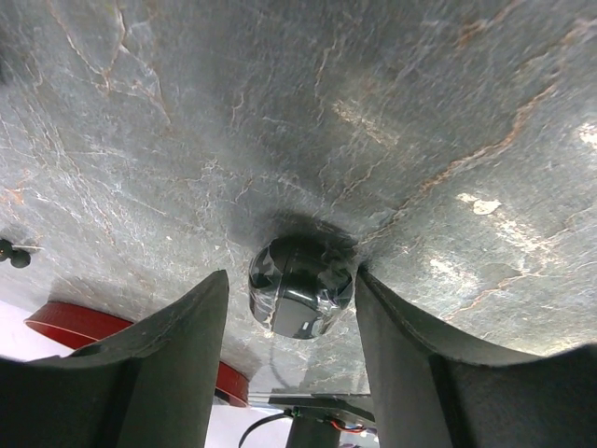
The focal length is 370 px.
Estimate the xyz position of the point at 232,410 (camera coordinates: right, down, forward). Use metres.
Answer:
(-0.127, 0.367, 0.718)

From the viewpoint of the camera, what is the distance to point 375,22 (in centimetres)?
6.7

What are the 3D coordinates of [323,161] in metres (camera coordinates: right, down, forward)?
(0.007, -0.017, 0.102)

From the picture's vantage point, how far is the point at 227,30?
7.7 cm

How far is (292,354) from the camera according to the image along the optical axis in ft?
0.947

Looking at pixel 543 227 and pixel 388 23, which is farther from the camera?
pixel 543 227

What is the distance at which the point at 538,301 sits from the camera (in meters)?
0.128

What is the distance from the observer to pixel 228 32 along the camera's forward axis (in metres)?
0.077

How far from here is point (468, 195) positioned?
0.096 meters

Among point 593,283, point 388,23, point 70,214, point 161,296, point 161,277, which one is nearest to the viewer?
point 388,23

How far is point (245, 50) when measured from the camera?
0.262ft

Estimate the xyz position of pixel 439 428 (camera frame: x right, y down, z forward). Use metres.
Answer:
(0.026, 0.037, 0.065)

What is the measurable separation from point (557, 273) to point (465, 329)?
0.059 meters

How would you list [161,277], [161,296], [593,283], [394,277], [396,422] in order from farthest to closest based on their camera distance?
[161,296]
[161,277]
[394,277]
[593,283]
[396,422]

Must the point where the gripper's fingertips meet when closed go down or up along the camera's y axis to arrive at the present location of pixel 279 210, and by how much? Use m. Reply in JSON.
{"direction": "up", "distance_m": 0.026}

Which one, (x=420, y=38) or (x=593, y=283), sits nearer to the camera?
(x=420, y=38)

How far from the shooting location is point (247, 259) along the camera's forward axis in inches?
6.64

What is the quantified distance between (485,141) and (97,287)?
0.307 metres

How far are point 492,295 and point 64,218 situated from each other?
207 millimetres

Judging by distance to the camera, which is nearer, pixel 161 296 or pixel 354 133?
pixel 354 133

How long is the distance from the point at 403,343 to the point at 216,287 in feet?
0.214

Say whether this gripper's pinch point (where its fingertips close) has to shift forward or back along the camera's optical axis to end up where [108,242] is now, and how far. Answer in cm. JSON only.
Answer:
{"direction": "forward", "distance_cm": 5.4}

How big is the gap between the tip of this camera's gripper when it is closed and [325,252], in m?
0.026

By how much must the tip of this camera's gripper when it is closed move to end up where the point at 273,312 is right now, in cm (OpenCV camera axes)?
(-0.7, 1.2, -1.0)

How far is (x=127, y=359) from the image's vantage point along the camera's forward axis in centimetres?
6.1

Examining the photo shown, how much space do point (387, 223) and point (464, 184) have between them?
2.8cm

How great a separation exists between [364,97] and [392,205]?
3.8 cm
